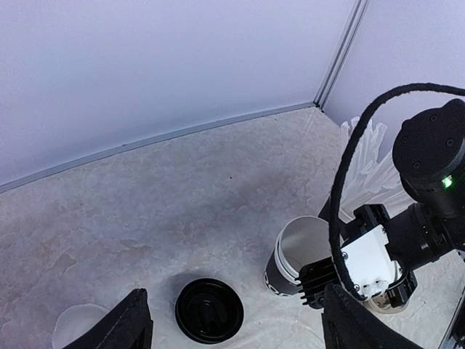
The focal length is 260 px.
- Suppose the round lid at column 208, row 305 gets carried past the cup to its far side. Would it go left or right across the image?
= right
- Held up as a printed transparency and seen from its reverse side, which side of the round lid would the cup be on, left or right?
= left
